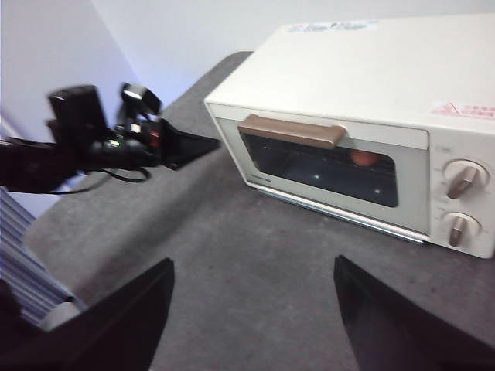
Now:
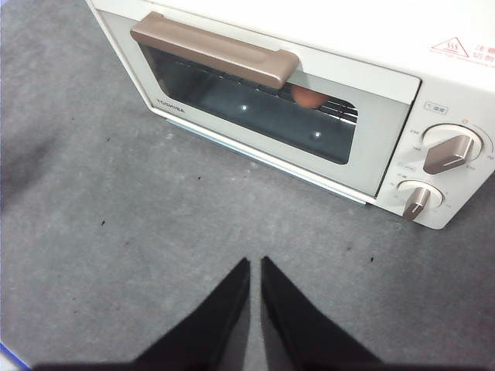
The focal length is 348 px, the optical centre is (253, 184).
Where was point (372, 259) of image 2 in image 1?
[433, 290]
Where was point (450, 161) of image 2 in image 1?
[463, 185]
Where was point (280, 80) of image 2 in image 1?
[332, 143]
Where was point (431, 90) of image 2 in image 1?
[437, 137]
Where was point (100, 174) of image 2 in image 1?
[209, 232]
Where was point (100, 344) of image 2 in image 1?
[207, 357]
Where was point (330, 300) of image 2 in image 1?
hidden
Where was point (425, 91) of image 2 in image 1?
[433, 139]
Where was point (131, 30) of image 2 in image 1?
[237, 126]
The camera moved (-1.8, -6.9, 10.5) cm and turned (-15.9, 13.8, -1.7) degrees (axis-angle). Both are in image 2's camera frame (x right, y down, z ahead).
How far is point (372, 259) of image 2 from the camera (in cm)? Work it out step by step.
Same point in image 1: (433, 290)
Lens distortion: small
With the camera's turn undone = (433, 290) rotated by (15.9, -13.8, 1.7) degrees = (330, 189)
Parallax in y = 189 - 259 = -70 px
Pixels from centre = 189 - 184 = 5 px
Depth = (focal length * move down - pixels from centre * move ahead) / parallax = (348 * (-6.9) - 5 * 10.5) / (-70) = (-2401.2 - 52.5) / (-70) = -2453.7 / (-70) = 35.1 cm
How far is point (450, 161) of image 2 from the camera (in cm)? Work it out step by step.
Same point in image 1: (463, 185)
Lens distortion: small
With the camera's turn undone = (463, 185) rotated by (15.9, -13.8, 1.7) degrees = (367, 95)
Parallax in x = 367 - 450 = -83 px
Pixels from centre = 367 - 253 = 114 px
Depth = (focal length * move right - pixels from centre * move ahead) / parallax = (348 * (-1.8) - 114 * 10.5) / (-83) = (-626.4 - 1197) / (-83) = -1823.4 / (-83) = 22.0 cm
